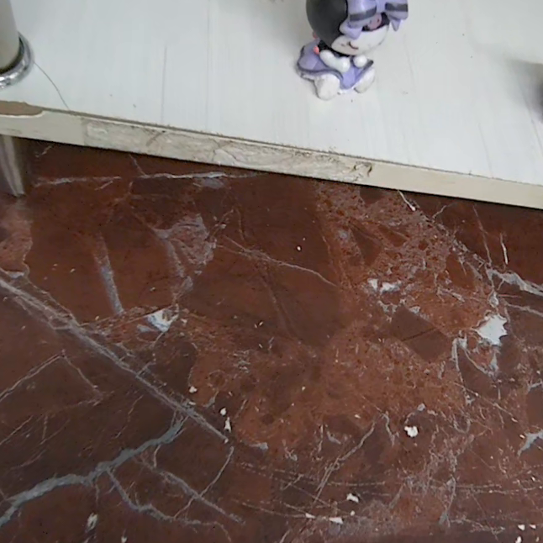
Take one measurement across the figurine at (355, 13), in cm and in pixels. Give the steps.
Real size ≈ 3.9 cm
Edges: (306, 6), (402, 21)
Size in the image = √((402 - 306)² + (21 - 6)²) = 97 px
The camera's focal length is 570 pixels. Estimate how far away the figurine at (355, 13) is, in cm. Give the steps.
Depth = focal length × real size / size in the image = 570 × 3.9 / 97 = 22.9 cm
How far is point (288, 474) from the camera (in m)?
0.237
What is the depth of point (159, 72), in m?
0.227
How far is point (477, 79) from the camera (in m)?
0.298
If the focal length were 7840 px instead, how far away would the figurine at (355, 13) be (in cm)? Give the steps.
Depth = focal length × real size / size in the image = 7840 × 3.9 / 97 = 315.2 cm
